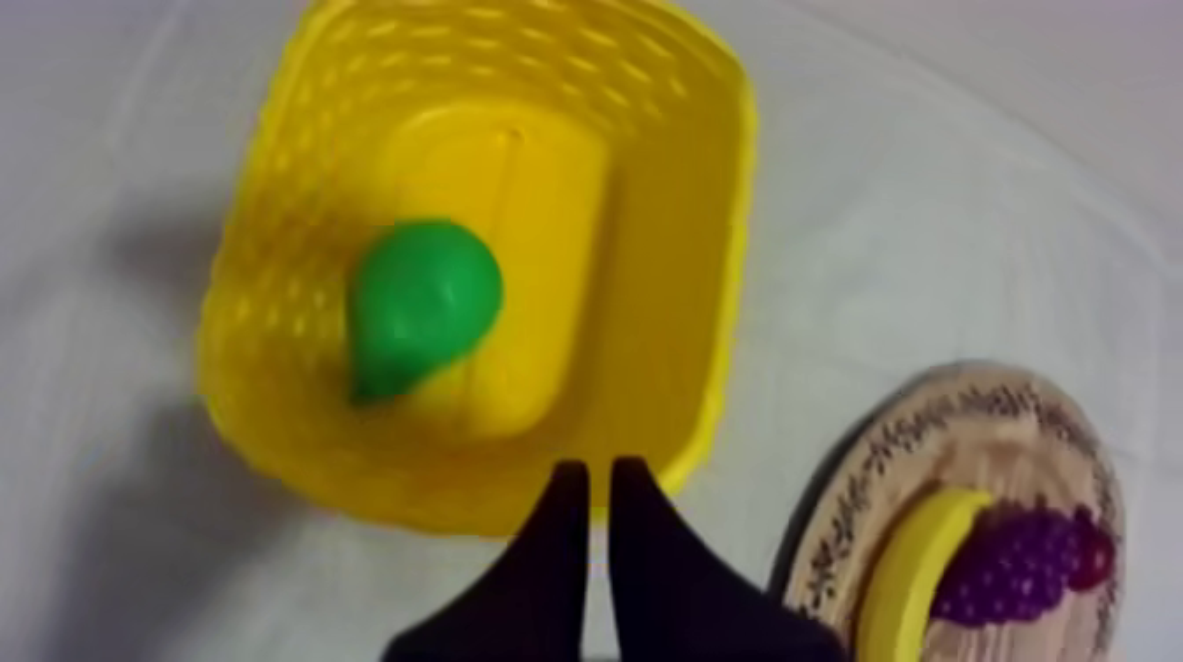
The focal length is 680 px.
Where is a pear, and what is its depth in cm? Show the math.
Location: (419, 303)
Endpoints: (419, 220), (428, 377)
Size in pixels = √((428 − 419)² + (377 − 220)²) = 157 px
True size ≈ 7.0 cm
Distance from the camera = focal length × true size ÷ size in pixels = 680 × 7.0 ÷ 157 = 30.3 cm
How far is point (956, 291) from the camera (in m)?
0.411
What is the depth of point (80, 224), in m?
0.313
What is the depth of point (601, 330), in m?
0.346
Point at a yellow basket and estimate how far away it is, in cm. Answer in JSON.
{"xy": [719, 247], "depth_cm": 26.4}
